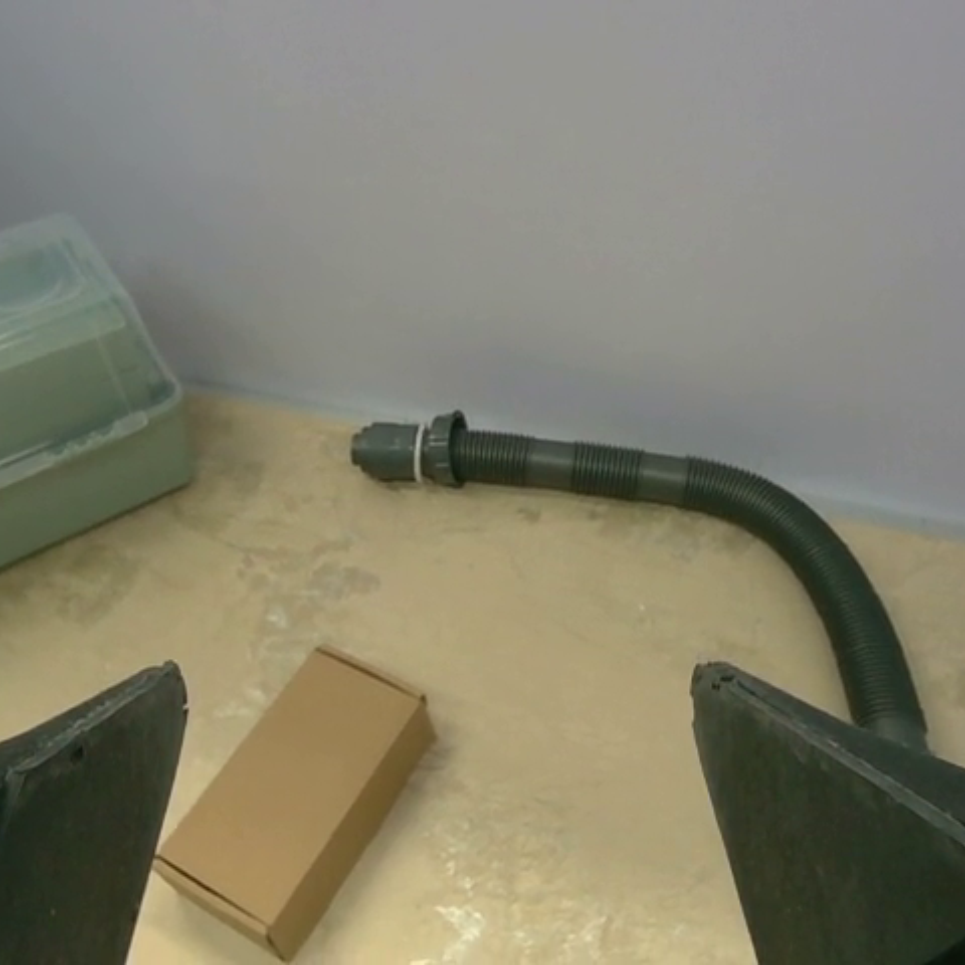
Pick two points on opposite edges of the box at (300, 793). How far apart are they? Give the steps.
Real size ≈ 10.7 cm
Edge pixels: (235, 751), (370, 838)
Apparent size = √((370 - 235)² + (838 - 751)²) = 161 px
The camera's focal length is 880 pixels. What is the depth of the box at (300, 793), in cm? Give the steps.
Distance = focal length × real size / apparent size = 880 × 10.7 / 161 = 58.5 cm
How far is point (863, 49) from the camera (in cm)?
54.4
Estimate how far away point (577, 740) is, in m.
0.631
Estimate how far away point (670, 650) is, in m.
0.678
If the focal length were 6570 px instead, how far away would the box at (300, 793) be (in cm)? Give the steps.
Distance = focal length × real size / apparent size = 6570 × 10.7 / 161 = 436.6 cm
